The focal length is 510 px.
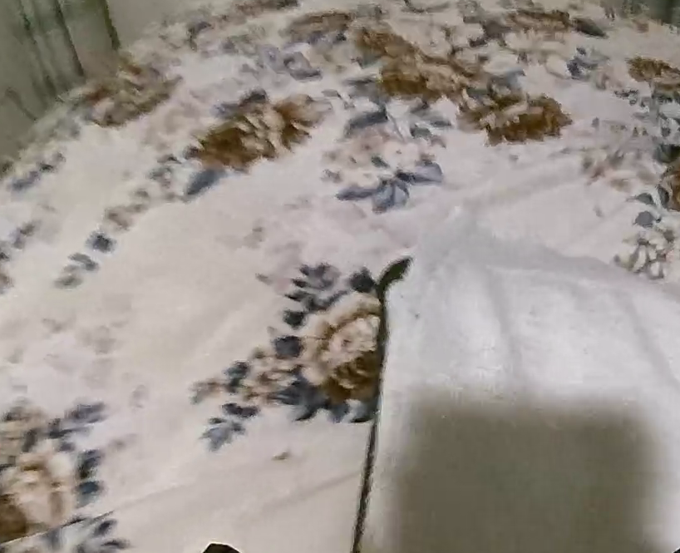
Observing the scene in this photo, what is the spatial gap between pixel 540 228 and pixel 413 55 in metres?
0.412

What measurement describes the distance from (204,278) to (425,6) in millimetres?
713

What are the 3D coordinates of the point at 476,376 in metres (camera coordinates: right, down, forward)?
(0.058, 0.042, 0.210)

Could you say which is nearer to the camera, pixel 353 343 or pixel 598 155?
pixel 353 343

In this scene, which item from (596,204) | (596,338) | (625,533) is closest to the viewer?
(625,533)

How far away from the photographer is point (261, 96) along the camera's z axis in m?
0.716

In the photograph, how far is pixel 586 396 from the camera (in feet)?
0.667

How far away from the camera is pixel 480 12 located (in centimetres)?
84.5

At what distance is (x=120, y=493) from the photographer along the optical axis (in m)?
0.352

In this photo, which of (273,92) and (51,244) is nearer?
(51,244)

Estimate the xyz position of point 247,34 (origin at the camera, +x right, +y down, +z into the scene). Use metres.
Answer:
(-0.197, -0.475, 0.909)

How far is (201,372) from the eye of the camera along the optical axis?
415 millimetres

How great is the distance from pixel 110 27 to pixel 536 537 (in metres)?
1.953

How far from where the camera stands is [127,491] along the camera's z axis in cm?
35.2

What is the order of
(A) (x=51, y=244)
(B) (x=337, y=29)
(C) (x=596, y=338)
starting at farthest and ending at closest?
1. (B) (x=337, y=29)
2. (A) (x=51, y=244)
3. (C) (x=596, y=338)

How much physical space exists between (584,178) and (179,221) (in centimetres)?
44.4

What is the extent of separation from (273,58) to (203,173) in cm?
31.2

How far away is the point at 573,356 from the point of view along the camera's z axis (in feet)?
0.706

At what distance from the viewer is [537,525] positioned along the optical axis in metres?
0.177

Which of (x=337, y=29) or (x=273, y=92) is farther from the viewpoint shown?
(x=337, y=29)

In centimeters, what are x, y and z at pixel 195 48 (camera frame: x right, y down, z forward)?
(-29.9, -45.8, 91.8)

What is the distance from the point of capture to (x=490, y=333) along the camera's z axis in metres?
0.224

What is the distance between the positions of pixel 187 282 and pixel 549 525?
400 mm
